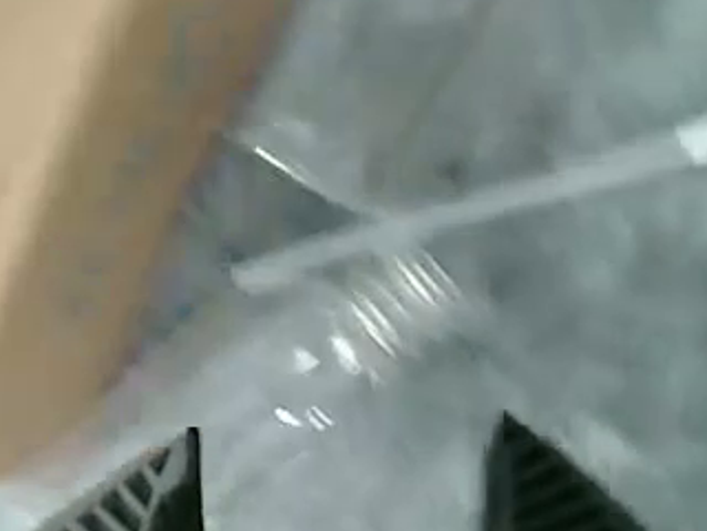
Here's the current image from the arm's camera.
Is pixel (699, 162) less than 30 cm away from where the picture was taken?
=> yes
